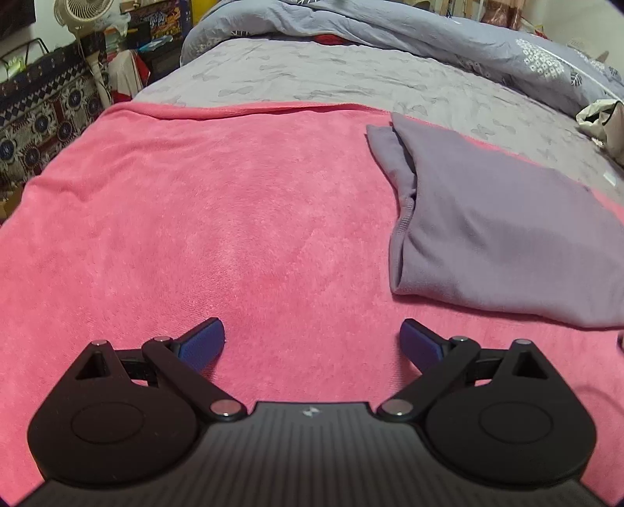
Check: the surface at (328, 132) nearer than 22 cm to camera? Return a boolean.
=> false
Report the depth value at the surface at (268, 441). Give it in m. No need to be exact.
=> I'd estimate 0.05 m.
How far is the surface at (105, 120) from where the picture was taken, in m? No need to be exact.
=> I'd estimate 0.30 m.
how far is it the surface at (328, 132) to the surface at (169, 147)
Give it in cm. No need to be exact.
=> Around 17 cm, point to point.
